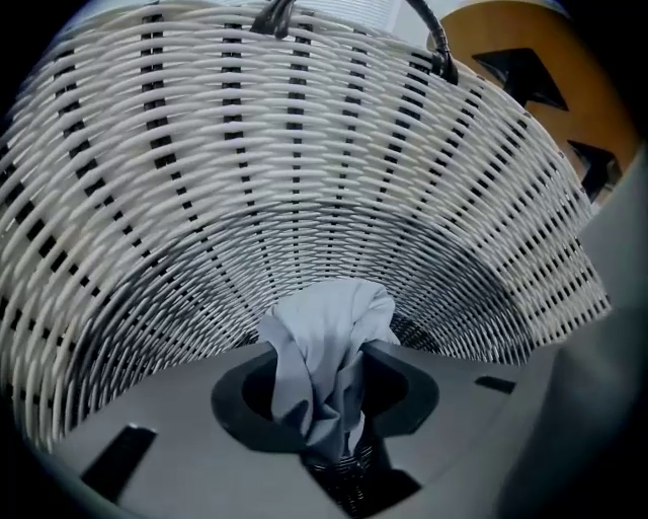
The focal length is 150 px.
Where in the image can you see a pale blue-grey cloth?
[326, 319]

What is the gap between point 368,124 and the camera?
0.080m

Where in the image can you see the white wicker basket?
(305, 153)

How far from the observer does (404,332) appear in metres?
0.231

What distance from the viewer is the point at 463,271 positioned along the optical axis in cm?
13.2

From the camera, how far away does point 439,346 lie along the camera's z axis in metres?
0.188

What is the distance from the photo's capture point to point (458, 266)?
0.132 m

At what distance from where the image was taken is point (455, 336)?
165 millimetres
